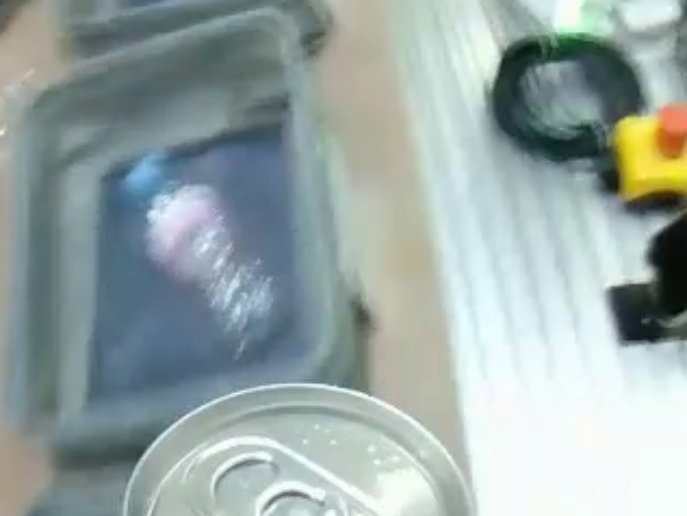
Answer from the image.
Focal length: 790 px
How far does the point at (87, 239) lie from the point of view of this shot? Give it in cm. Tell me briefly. From where the picture was taken, the point at (87, 239) is about 60.0 centimeters away.
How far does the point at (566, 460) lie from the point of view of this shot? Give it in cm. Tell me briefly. From where the picture was taken, the point at (566, 460) is about 61.1 centimeters away.
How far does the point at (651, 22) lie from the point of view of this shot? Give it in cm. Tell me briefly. From where the picture was taken, the point at (651, 22) is about 80.0 centimeters away.
